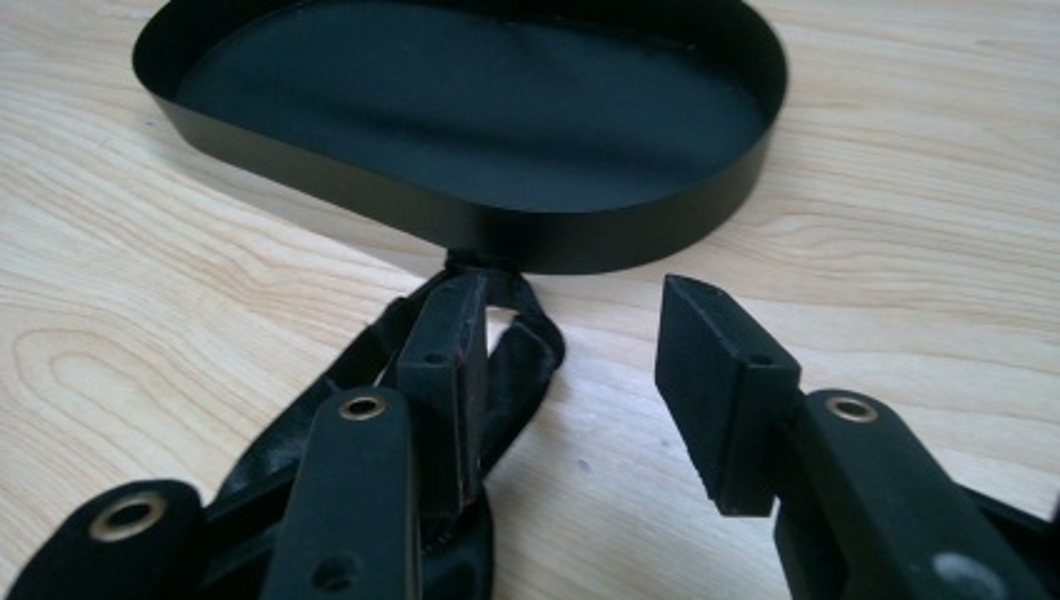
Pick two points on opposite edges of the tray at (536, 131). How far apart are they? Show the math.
Real size ≈ 24.4 cm
Opposite edges: (183, 136), (766, 136)
Apparent size = 766 − 183 = 583 px
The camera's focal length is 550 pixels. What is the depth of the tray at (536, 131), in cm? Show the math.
Distance from the camera = focal length × real size ÷ apparent size = 550 × 24.4 ÷ 583 = 23.0 cm
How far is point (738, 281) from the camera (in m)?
0.174
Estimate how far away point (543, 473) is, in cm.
14.5
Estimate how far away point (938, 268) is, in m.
0.169
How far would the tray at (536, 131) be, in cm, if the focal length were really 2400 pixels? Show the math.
Distance from the camera = focal length × real size ÷ apparent size = 2400 × 24.4 ÷ 583 = 100.4 cm
